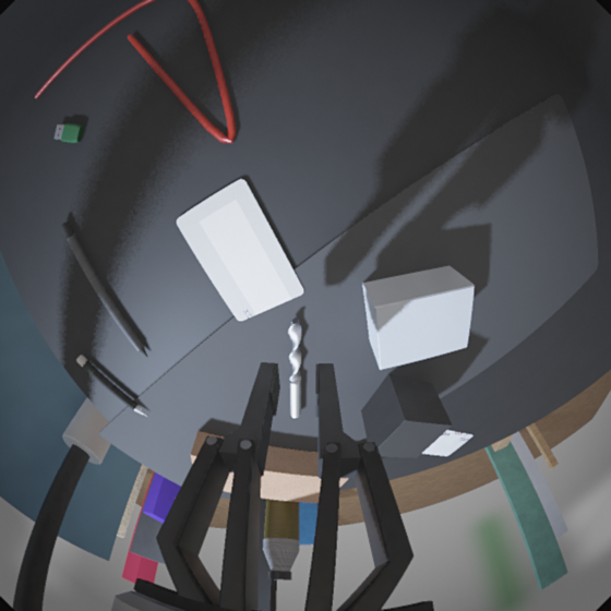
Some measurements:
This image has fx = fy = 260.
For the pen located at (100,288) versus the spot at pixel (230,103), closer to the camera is the spot at pixel (230,103).
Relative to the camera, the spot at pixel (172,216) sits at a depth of 153 millimeters.
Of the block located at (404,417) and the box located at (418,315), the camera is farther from the block.
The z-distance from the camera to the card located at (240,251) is 164 millimeters.
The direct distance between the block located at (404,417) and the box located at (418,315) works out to 81 millimeters.
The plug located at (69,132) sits 107 millimeters from the camera.
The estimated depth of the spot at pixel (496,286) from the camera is 177 millimeters.
